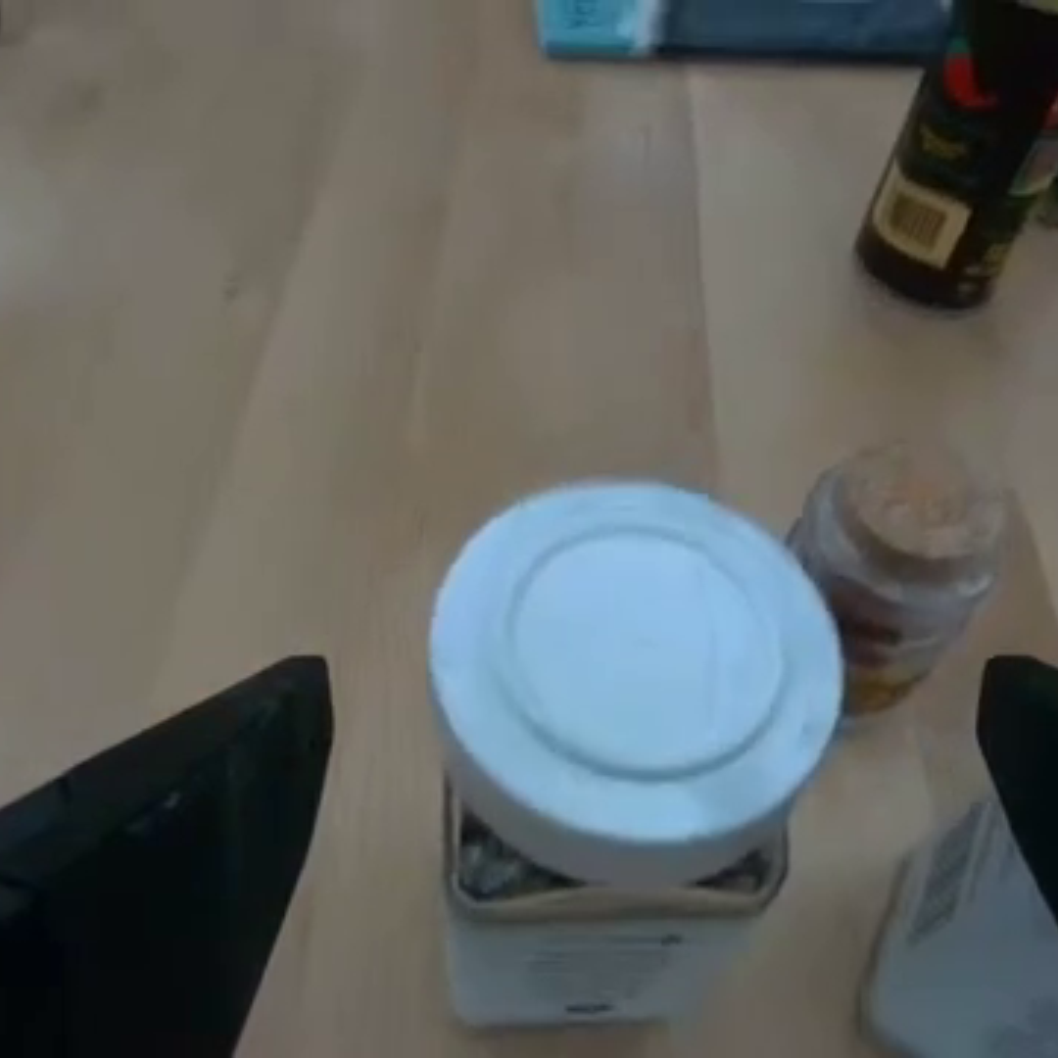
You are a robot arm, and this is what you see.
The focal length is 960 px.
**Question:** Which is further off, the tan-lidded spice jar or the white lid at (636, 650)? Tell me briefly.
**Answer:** The tan-lidded spice jar is the more distant one.

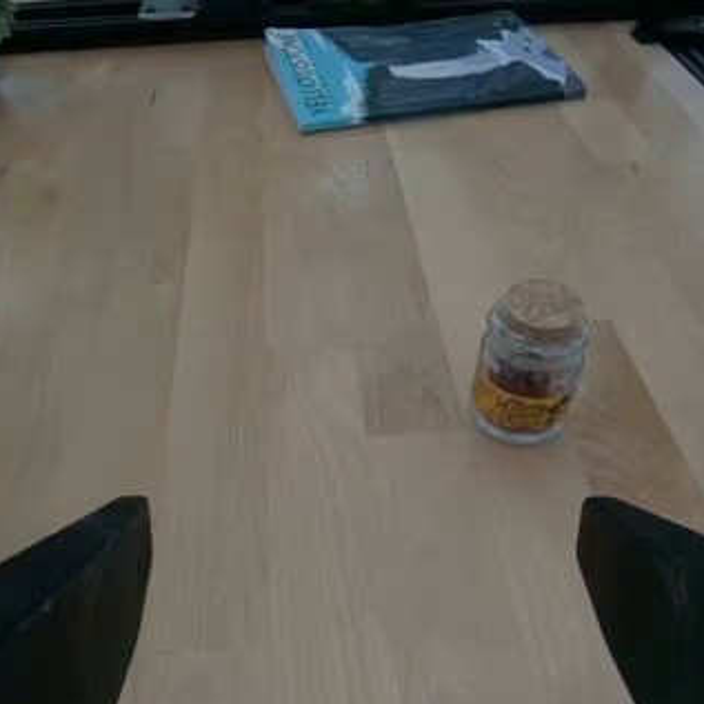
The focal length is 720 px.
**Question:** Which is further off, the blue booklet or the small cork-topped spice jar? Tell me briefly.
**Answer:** The blue booklet is the more distant one.

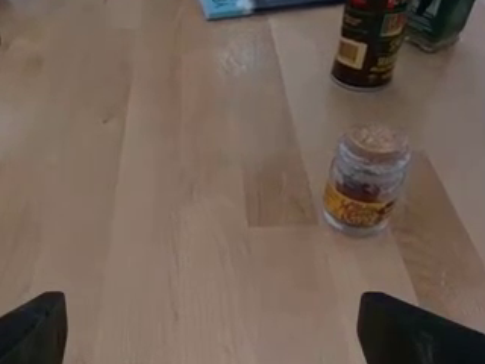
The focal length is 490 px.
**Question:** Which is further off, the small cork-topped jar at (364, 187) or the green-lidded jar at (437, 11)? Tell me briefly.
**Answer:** The green-lidded jar is the more distant one.

